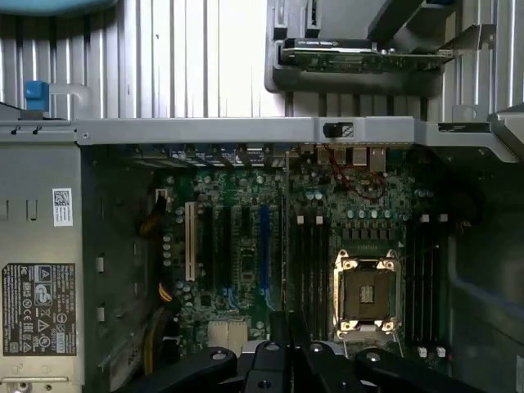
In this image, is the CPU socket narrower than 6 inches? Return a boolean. true
